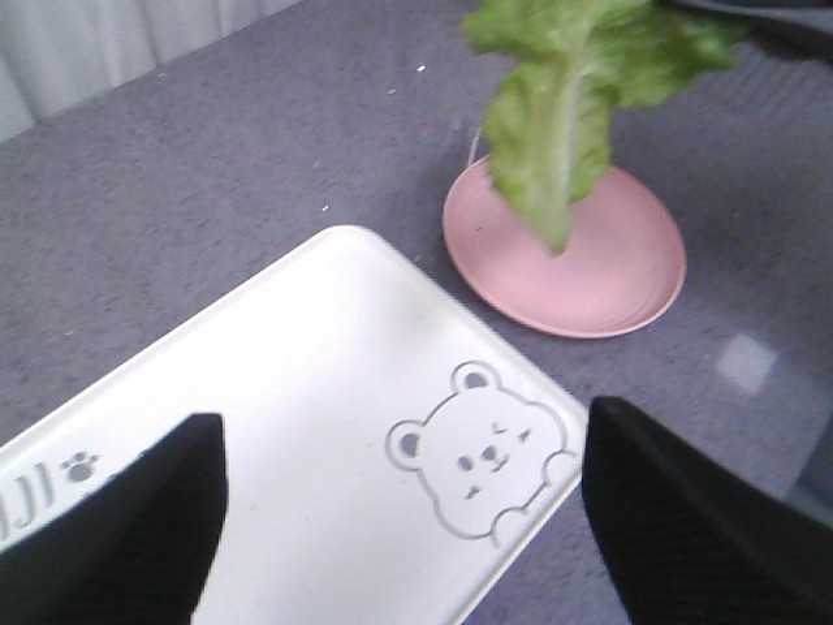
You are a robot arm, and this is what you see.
Prompt: From the hand camera, give the leaf at (x=560, y=117)'s vertical offset from the gripper centerline. Round it.
Response: 3 cm up

Prompt: How far must I push the gripper forward so the fingertips line up with the leaf at (x=560, y=117)? Round it.
Response: 22 cm

Prompt: I need to center on the leaf at (x=560, y=117). Shift left or right?
Response: Right

Prompt: so is the tray at (x=262, y=405) left of the tool tip or what
(yes/no)
Response: Yes

Prompt: Along the gripper's pointing direction, would the tray at (x=262, y=405) lie beyond a 70 cm advance? (yes/no)
Response: No

